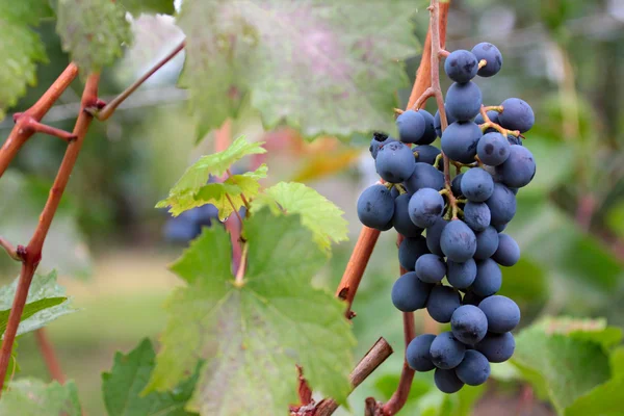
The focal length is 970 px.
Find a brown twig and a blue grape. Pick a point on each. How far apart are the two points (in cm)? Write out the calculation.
Brown twig: pixel (133, 86), depth ~ 38.8 cm
Blue grape: pixel (375, 206), depth ~ 38.7 cm
Difference across the image ~ 10.8 cm
Depth difference = 38.8 - 38.7 = 0.1 cm
Total distance = sqrt(difference across the image**2 + depth difference**2) = sqrt(10.8**2 + 0.1**2) = 10.8 cm
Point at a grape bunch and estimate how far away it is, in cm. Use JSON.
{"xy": [453, 221], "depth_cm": 38.0}
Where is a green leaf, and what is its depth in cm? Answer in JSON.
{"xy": [216, 191], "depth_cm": 40.2}
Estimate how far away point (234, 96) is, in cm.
33.4
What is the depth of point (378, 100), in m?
0.328
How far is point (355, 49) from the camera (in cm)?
33.1
